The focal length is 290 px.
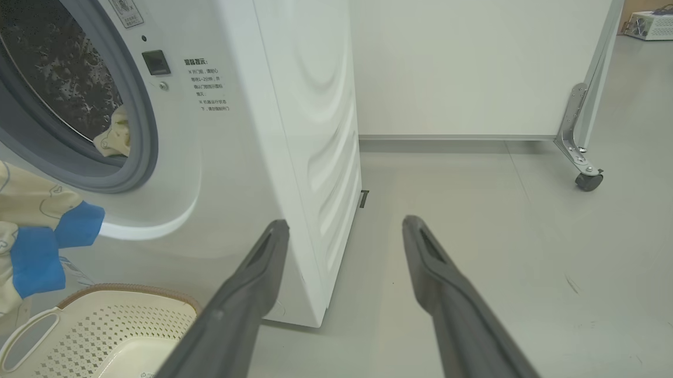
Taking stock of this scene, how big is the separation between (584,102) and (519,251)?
0.52 meters

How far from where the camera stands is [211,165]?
0.31 metres

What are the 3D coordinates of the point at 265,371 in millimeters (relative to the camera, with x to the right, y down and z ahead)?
(-118, 305, 481)

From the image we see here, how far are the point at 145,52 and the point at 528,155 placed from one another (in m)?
1.02

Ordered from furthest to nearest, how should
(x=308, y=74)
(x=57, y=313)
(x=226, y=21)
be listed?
1. (x=57, y=313)
2. (x=308, y=74)
3. (x=226, y=21)

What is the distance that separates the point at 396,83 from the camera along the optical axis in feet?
2.80

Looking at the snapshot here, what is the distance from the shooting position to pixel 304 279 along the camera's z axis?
41.5cm

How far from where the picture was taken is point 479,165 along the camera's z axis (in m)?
0.89

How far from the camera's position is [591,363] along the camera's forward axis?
1.381 feet

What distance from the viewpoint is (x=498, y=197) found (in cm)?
76.2

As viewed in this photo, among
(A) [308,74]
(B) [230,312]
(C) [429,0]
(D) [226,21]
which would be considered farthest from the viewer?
(C) [429,0]

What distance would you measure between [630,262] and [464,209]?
34.1 centimetres

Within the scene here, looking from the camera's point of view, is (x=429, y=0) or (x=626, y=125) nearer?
(x=429, y=0)

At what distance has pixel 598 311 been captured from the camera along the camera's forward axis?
0.48 meters

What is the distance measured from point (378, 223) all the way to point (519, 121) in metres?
0.55

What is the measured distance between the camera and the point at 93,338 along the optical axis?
511 millimetres

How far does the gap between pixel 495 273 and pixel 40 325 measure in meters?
0.80

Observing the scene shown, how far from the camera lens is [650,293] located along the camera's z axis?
493 mm

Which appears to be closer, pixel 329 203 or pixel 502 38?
pixel 329 203

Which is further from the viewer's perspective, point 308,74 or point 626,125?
point 626,125

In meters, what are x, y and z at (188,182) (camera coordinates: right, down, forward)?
(-0.184, -0.008, 0.363)

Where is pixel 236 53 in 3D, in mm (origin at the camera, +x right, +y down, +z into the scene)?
(-81, -110, 235)

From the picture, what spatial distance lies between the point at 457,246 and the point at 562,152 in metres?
0.48
